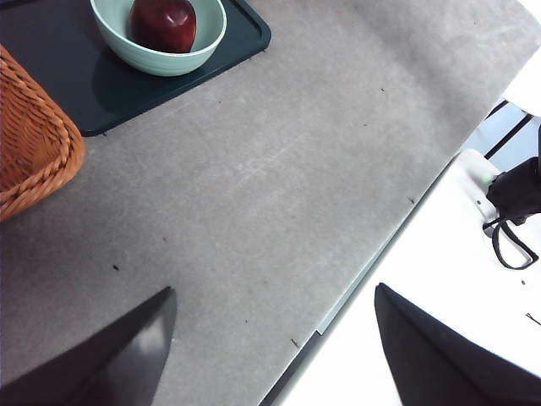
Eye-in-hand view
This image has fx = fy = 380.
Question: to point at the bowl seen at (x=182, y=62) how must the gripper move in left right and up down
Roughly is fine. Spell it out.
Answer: left: nine centimetres, then up: seven centimetres

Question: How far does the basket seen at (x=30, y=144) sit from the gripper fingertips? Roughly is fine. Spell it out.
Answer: twenty-six centimetres

